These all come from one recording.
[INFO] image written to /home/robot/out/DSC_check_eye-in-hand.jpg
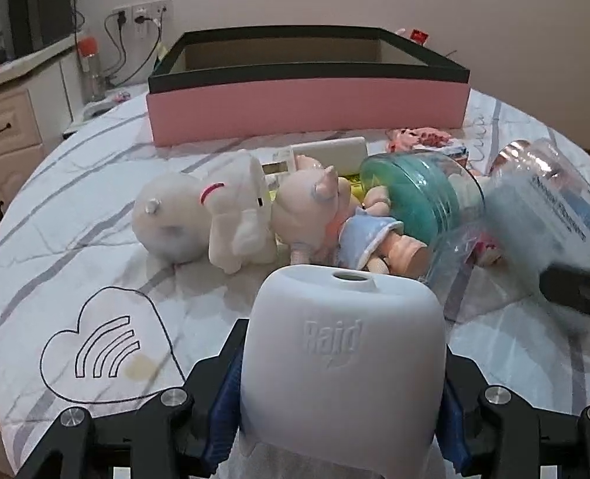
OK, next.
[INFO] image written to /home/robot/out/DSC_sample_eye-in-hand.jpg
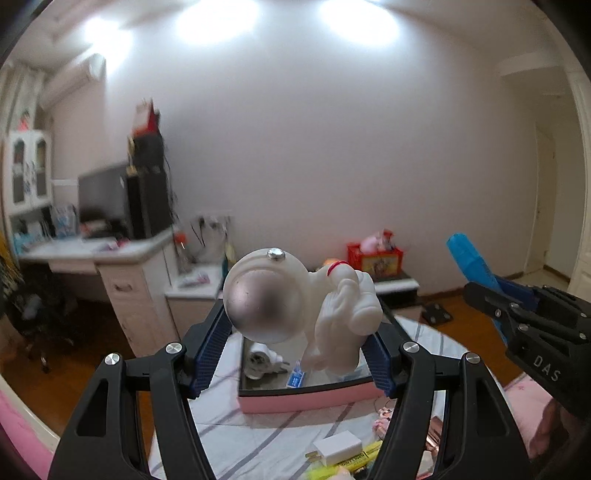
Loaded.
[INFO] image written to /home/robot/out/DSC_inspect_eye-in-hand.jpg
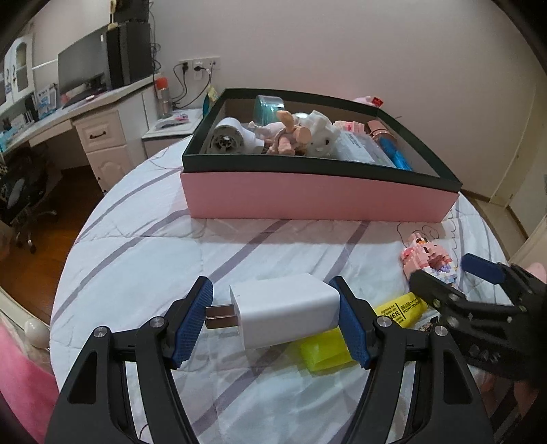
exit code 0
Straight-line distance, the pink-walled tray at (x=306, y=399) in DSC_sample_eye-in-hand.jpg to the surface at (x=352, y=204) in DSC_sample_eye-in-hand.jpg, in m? Approx. 1.304 m.
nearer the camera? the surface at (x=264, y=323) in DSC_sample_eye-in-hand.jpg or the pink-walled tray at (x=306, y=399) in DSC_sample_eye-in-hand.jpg The surface at (x=264, y=323) in DSC_sample_eye-in-hand.jpg.
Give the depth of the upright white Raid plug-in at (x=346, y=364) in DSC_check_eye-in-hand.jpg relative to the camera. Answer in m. Approx. 0.075 m.
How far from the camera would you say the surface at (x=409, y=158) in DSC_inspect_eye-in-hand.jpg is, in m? Approx. 0.242 m.
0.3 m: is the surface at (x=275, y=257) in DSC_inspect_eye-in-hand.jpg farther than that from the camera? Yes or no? No.
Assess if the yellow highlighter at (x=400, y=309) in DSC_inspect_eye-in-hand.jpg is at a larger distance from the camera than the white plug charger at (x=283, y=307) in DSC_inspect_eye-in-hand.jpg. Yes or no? Yes.
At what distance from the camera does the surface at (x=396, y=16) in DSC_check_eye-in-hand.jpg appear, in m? Approx. 1.256 m.
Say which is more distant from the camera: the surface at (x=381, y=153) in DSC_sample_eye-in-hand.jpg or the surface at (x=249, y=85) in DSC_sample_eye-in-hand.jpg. The surface at (x=381, y=153) in DSC_sample_eye-in-hand.jpg.
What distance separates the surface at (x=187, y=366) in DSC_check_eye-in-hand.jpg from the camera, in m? Approx. 0.126 m.
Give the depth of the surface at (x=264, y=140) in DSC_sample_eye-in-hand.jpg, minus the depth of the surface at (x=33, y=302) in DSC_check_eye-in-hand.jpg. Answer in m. 1.115 m.
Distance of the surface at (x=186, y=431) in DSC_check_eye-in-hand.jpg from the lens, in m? Approx. 0.069 m.
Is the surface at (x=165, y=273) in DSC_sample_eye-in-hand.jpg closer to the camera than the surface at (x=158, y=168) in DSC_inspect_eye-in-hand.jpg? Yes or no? No.
